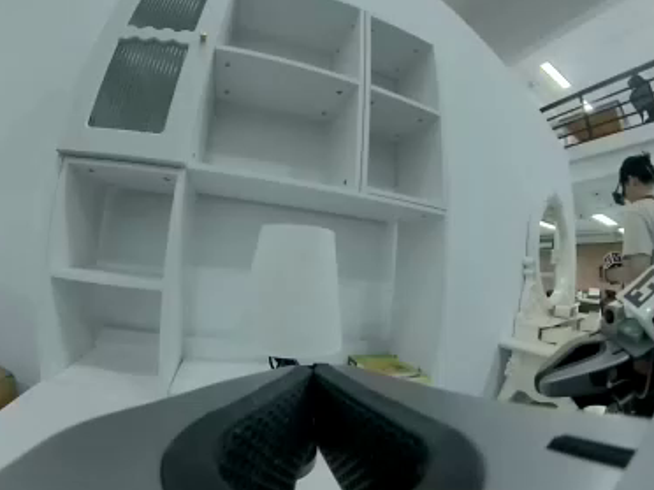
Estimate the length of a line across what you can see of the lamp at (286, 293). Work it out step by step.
Real size ≈ 12.3 cm
Endpoints: (251, 295), (339, 290)
Size in the image = √((339 - 251)² + (295 - 290)²) = 88 px
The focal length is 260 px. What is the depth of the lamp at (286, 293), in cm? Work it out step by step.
Distance = focal length · real size / size in the image = 260 · 12.3 / 88 = 36.3 cm
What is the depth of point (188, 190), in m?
0.581
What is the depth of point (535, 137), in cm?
136.4
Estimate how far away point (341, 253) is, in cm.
88.5
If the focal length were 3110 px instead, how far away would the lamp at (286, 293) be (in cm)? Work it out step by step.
Distance = focal length · real size / size in the image = 3110 · 12.3 / 88 = 434.7 cm
